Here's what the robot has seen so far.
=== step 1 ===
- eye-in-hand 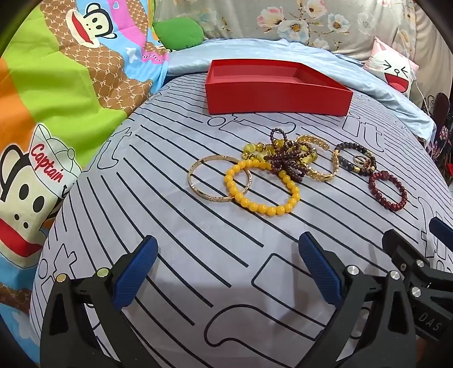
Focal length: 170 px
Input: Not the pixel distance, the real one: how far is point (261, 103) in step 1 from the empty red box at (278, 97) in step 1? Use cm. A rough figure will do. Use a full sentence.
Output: A string stretched from point (261, 103) in step 1 to the empty red box at (278, 97) in step 1 would measure 3 cm.
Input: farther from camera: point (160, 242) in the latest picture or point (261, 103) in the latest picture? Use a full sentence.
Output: Depth comparison of point (160, 242) in the latest picture and point (261, 103) in the latest picture: the farther is point (261, 103) in the latest picture.
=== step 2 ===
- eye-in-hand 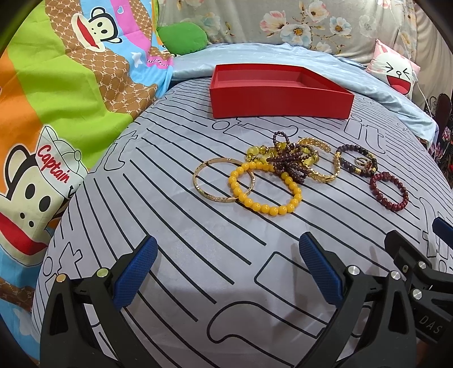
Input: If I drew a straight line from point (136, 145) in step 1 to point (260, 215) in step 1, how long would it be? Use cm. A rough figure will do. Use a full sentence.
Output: Going straight from point (136, 145) in step 1 to point (260, 215) in step 1 covers 18 cm.
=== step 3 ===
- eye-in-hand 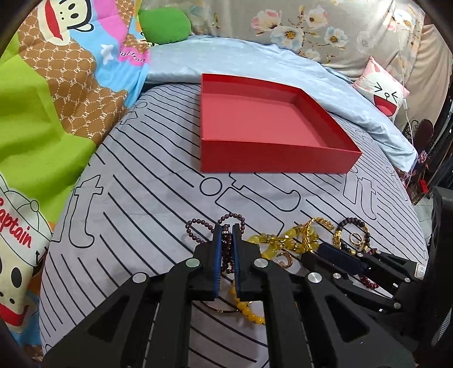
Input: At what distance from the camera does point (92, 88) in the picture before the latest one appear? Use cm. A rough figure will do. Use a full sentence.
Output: The camera is separated from point (92, 88) in the picture before the latest one by 23 cm.
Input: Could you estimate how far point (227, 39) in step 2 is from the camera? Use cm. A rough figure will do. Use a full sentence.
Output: The z-distance from the camera to point (227, 39) in step 2 is 89 cm.
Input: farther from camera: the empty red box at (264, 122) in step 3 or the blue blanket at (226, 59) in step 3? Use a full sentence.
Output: Between the blue blanket at (226, 59) in step 3 and the empty red box at (264, 122) in step 3, the one that lies farther from the camera is the blue blanket.
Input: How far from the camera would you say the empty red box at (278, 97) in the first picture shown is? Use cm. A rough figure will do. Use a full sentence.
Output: The depth of the empty red box at (278, 97) in the first picture shown is 23 cm.
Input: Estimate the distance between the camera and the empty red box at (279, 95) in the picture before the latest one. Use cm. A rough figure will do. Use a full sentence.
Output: The camera is separated from the empty red box at (279, 95) in the picture before the latest one by 22 cm.
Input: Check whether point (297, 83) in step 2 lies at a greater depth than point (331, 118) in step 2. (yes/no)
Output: yes
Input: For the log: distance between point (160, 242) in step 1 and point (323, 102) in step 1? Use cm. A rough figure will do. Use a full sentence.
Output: Point (323, 102) in step 1 lies at a distance from point (160, 242) in step 1 of about 29 cm.
